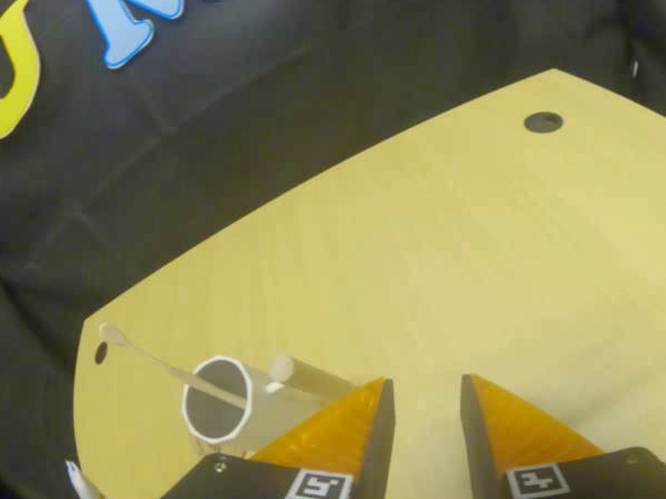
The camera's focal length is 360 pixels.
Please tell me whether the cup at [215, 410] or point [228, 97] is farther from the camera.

point [228, 97]

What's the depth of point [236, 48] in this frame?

roughly 17.6 in

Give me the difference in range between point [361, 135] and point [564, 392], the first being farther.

roughly 14.8 in

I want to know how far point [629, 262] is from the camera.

roughly 9.0 in

